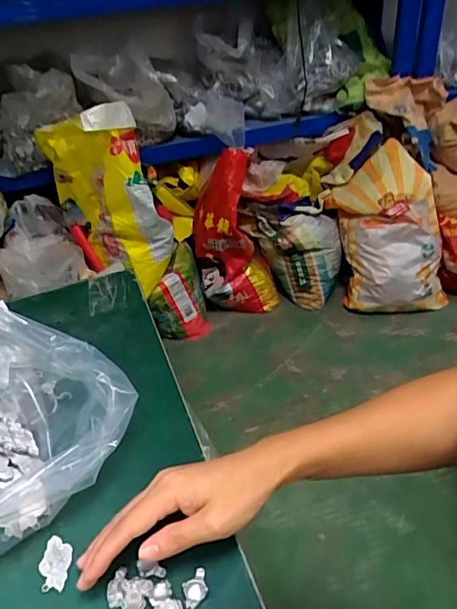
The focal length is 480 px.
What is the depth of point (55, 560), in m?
0.359
